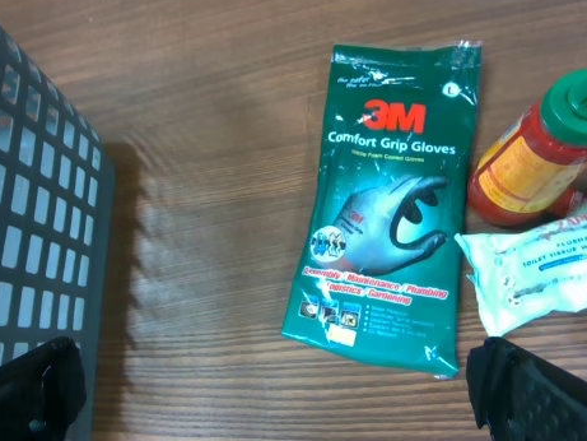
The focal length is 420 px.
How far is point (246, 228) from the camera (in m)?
0.392
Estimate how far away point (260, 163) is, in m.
0.410
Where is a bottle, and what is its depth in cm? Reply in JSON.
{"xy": [534, 161], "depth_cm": 25.2}
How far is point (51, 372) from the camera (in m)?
0.083
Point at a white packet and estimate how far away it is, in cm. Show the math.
Position in the image: (563, 267)
Edge pixels: (552, 222), (577, 309)
Size in pixels = sqrt((577 - 552)^2 + (309 - 222)^2) = 91 px
Real size ≈ 6.5 cm
Distance from the camera = focal length * real size / size in pixels = 420 * 6.5 / 91 = 30.0 cm
